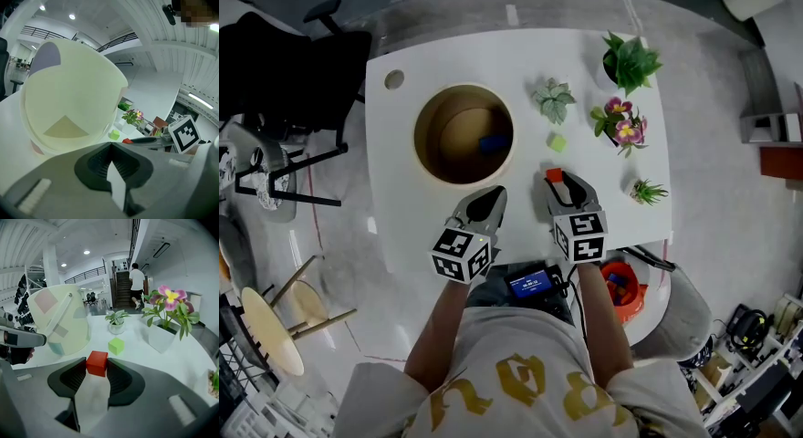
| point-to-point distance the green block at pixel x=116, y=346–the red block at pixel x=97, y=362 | 65 millimeters |
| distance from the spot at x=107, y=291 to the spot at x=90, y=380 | 3037 millimeters |
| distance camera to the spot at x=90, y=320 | 395 millimeters |
